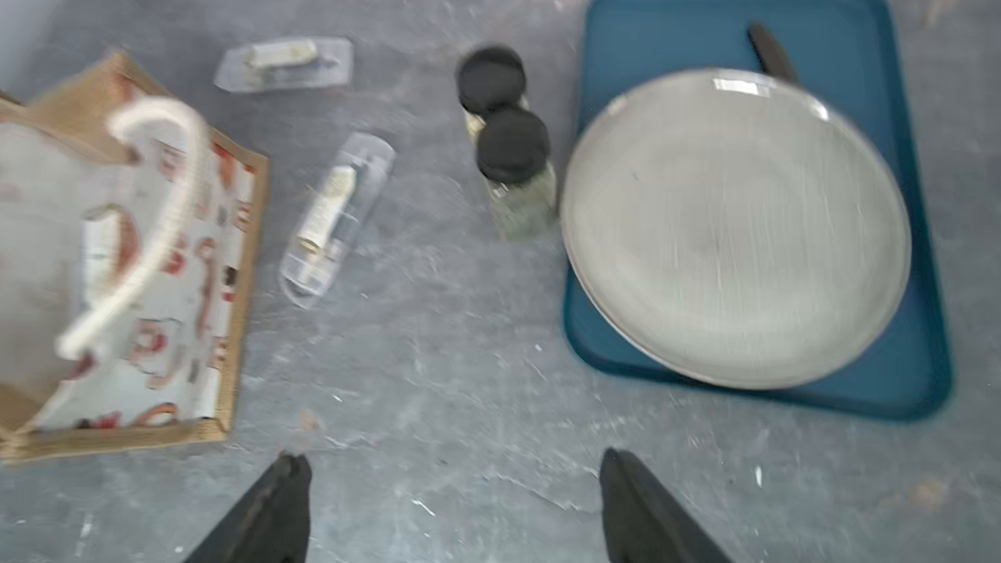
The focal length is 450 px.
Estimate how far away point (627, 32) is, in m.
0.38
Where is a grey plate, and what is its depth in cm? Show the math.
Position in the image: (735, 217)
Endpoints: (651, 356), (819, 101)
Size in pixels = sqrt((819 - 651)^2 + (356 - 101)^2) = 305 px
True size: about 20.1 cm
Distance = focal length * true size / size in pixels = 450 * 20.1 / 305 = 29.7 cm
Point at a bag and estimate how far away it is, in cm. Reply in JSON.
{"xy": [56, 293], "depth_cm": 34.1}
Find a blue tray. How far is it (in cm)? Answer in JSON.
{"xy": [663, 26], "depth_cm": 37.8}
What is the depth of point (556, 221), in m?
0.34
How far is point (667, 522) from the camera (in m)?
0.07
